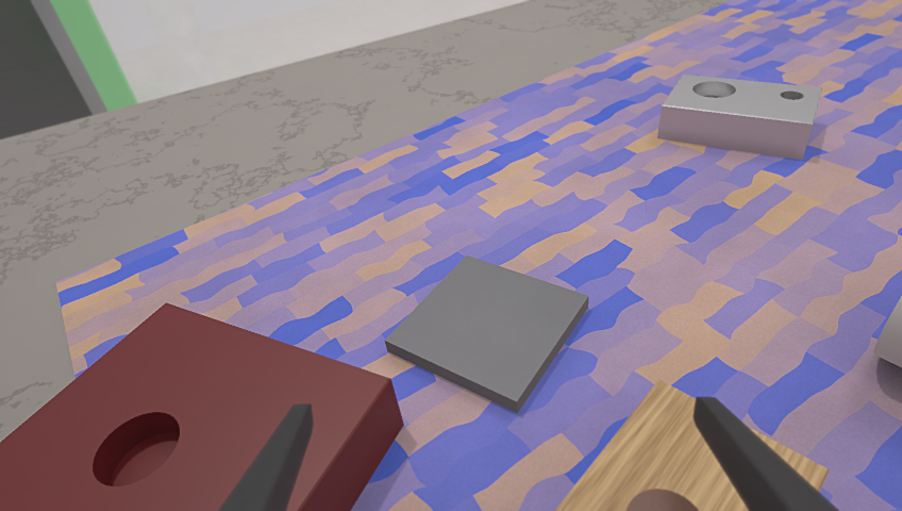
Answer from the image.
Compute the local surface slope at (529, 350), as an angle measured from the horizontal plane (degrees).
0 deg
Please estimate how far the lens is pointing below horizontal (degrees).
38 deg
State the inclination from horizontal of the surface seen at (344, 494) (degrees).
90 deg
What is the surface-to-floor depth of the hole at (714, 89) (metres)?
0.008 m
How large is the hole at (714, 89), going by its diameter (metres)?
0.020 m
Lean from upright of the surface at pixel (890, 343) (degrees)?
11 deg
